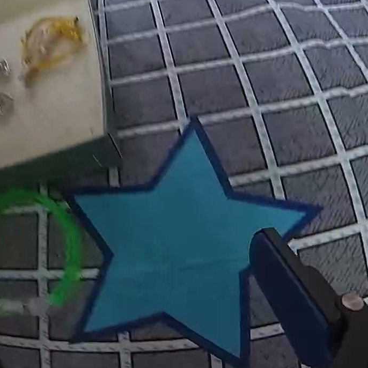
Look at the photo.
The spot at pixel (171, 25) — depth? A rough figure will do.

9 inches

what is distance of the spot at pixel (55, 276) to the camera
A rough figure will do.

6 inches

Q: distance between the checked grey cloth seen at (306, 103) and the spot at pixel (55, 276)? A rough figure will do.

7 inches

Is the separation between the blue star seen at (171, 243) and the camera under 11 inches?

Yes

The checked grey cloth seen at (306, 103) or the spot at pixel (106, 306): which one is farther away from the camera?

The checked grey cloth seen at (306, 103)

